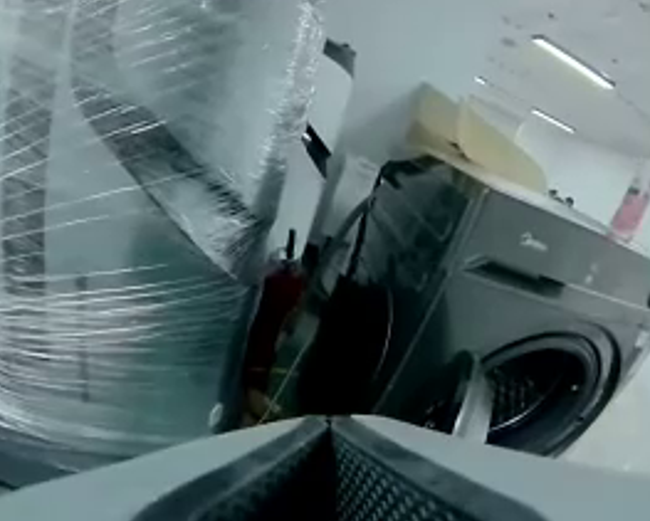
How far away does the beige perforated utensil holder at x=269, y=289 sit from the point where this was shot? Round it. not in this picture
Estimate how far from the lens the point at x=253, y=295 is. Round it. about 23 in
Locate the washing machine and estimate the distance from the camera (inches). x=527, y=332, 22 in
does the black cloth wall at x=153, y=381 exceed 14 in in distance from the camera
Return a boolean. not found
